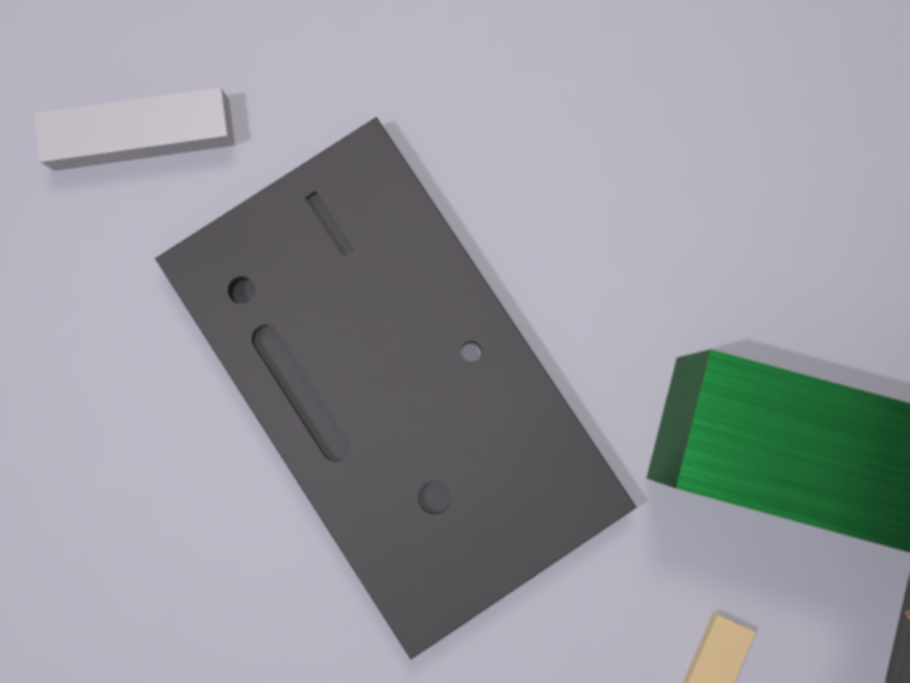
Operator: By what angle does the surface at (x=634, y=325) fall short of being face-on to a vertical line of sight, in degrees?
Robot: 0
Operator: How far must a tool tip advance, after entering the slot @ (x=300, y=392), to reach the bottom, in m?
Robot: 0.005
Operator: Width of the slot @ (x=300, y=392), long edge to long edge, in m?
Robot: 0.009
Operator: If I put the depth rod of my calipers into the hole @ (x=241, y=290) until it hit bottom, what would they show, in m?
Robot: 0.008
